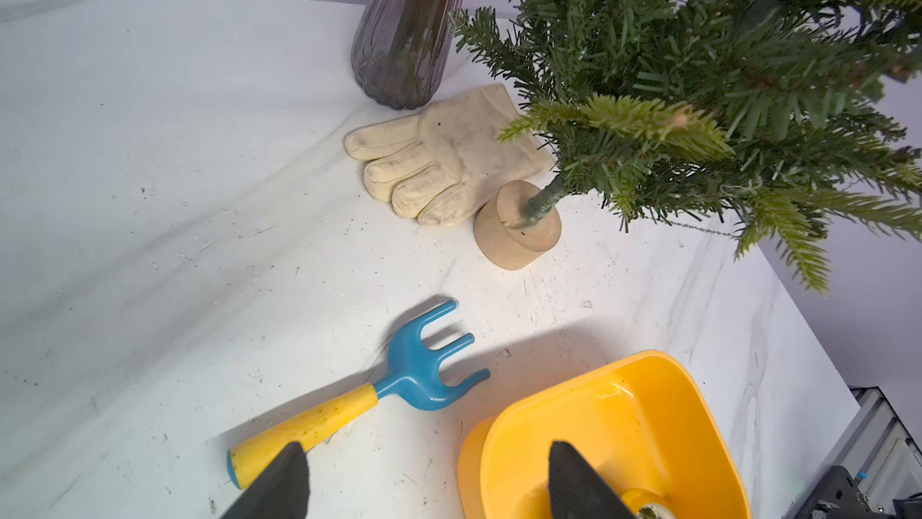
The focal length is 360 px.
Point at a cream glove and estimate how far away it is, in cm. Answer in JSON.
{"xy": [446, 155], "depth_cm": 40.5}
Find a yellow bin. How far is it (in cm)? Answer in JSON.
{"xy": [485, 442], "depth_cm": 25.0}
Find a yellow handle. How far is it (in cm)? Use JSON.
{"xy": [372, 390], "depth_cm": 27.5}
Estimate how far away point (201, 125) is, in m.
0.326
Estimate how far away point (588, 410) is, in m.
0.363
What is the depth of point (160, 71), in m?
0.330
